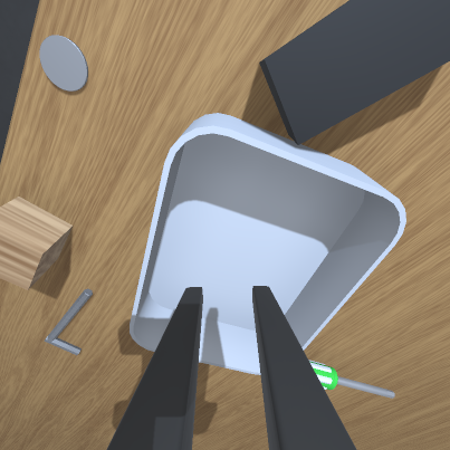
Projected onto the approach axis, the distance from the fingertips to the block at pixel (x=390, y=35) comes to 4.9 centimeters.
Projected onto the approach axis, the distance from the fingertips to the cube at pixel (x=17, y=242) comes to 4.4 centimeters.
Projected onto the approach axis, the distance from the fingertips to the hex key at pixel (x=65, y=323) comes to 7.4 centimeters.
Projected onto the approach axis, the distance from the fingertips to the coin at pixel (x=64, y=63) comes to 7.7 centimeters.
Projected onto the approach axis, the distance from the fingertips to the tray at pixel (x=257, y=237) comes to 7.3 centimeters.
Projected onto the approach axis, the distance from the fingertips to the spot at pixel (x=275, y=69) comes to 5.0 centimeters.
